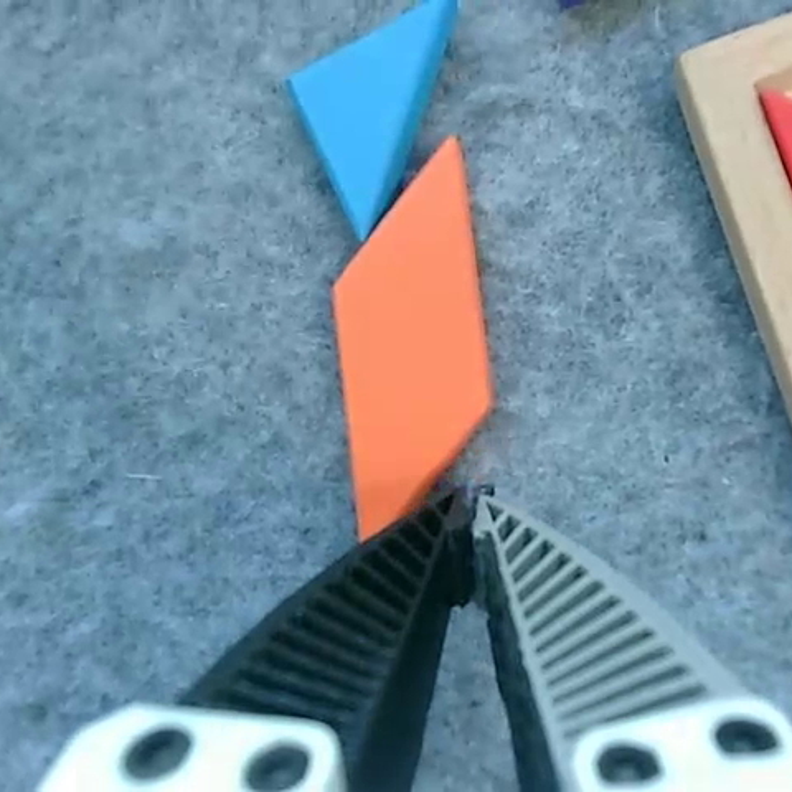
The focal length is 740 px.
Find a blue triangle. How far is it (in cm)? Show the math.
Pixel: (360, 98)
Endpoints: (289, 77), (418, 124)
Apparent size = √((418 − 289)² + (124 − 77)²) = 137 px
True size ≈ 2.4 cm
Depth = focal length × true size ÷ apparent size = 740 × 2.4 ÷ 137 = 13.0 cm
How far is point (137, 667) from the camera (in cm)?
13.6
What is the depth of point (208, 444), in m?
0.137
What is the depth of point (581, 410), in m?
0.131
